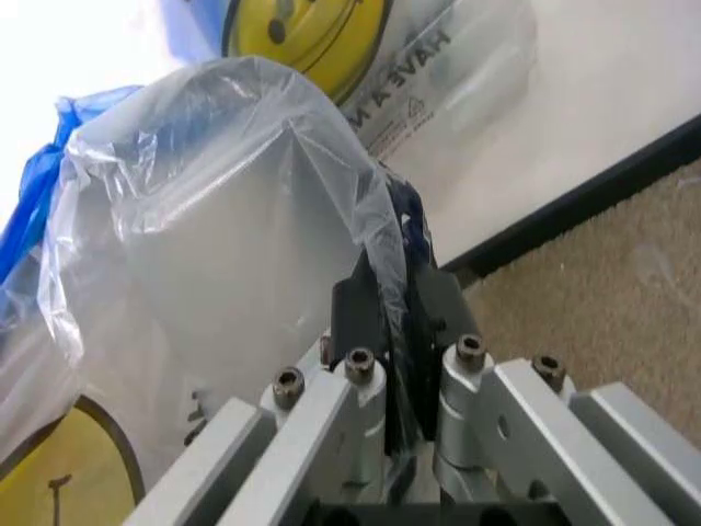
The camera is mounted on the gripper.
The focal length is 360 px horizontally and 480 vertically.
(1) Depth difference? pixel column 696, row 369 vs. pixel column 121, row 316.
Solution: About 192 millimetres
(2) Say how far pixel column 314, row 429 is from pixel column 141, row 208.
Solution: About 124 millimetres
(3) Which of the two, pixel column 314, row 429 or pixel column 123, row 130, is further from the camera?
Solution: Pixel column 123, row 130
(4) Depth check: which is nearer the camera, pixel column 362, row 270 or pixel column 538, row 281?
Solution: Pixel column 362, row 270
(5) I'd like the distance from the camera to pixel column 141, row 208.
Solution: About 150 millimetres
